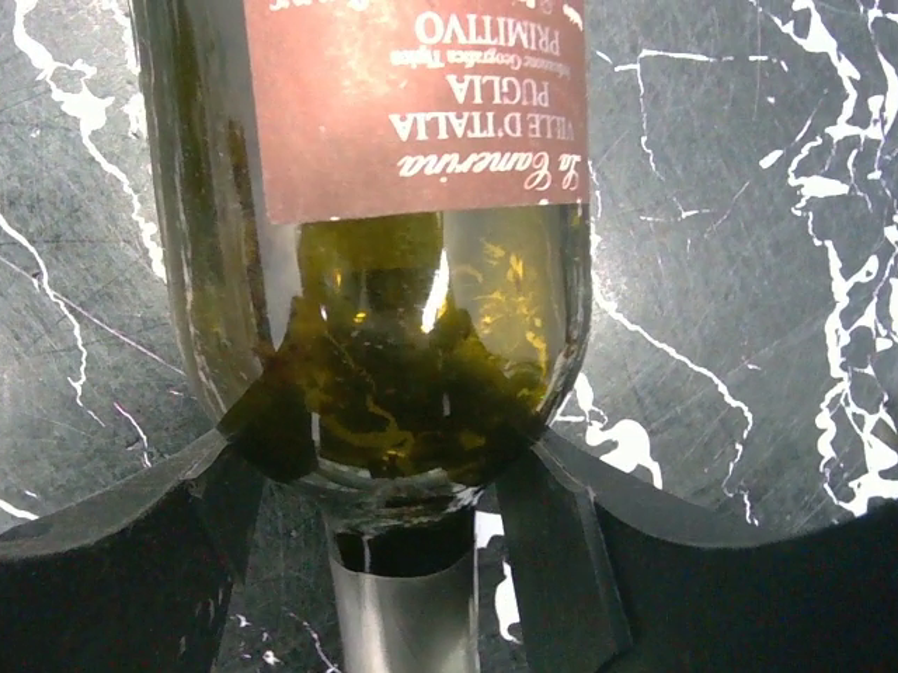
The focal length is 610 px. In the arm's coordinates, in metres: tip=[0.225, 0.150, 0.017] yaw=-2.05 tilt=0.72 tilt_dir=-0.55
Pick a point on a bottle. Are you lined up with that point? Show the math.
Bottle: at (366, 126)
Spot straight below the gripper: (379, 420)
Offset right in the image ≈ -0.006 m
Offset up in the image ≈ 0.057 m
Image right, in the arm's axes = (cos(yaw), sin(yaw)) = (cos(-2.05), sin(-2.05)) = (-0.461, -0.887)
Image up, in the arm's axes = (-sin(yaw), cos(yaw)) = (0.887, -0.461)
Move = offset right × image right + offset up × image up = -0.006 × (-0.461, -0.887) + 0.057 × (0.887, -0.461) = (0.053, -0.021) m
Target = tip + move = (0.225, 0.150) + (0.053, -0.021) = (0.278, 0.129) m
Distance to move = √(0.053² + (-0.021)²) = 0.057 m
Lined up (within 0.02 m)? 0.057 ≥ 0.02, so no
